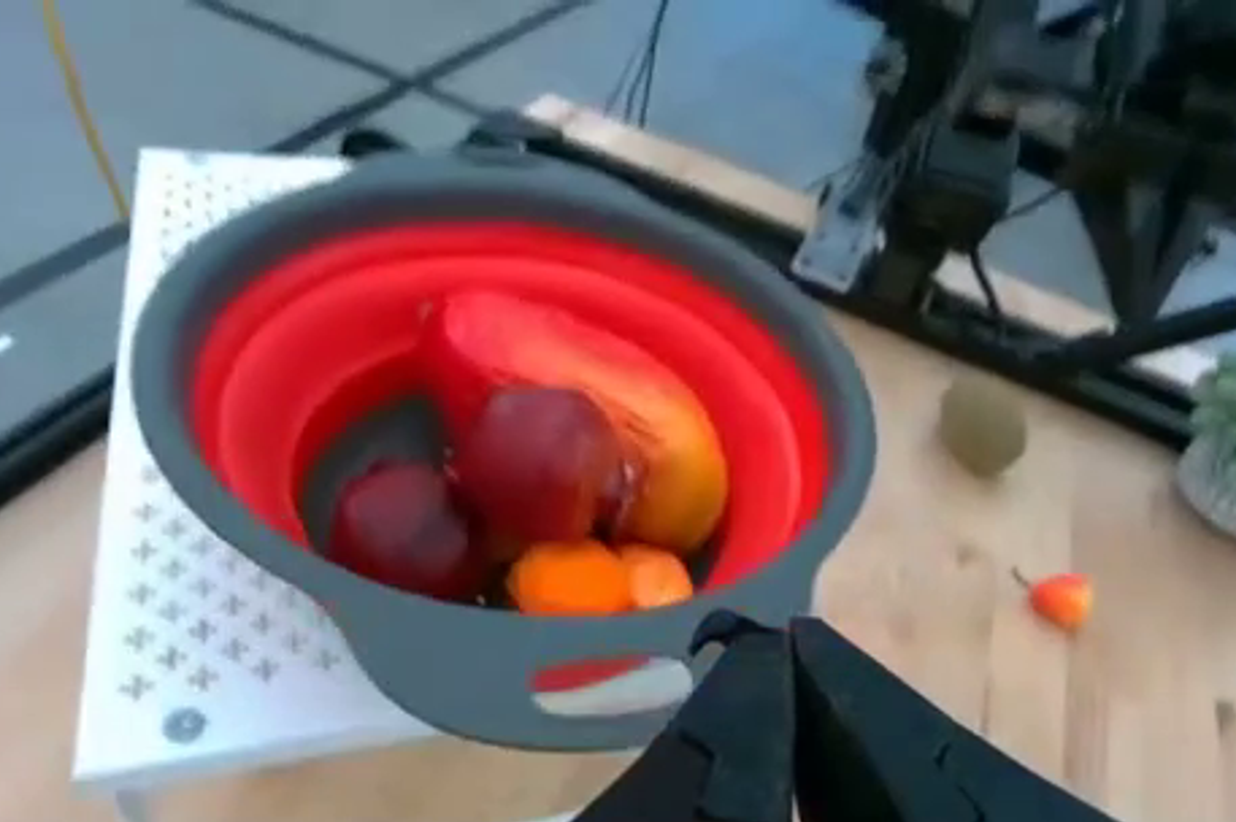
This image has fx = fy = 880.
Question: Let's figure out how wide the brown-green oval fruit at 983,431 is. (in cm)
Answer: 5.8 centimetres wide.

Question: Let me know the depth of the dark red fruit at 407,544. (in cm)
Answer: Around 23.6 centimetres.

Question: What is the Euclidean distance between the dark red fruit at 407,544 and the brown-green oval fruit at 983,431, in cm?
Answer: That's roughly 46.2 centimetres.

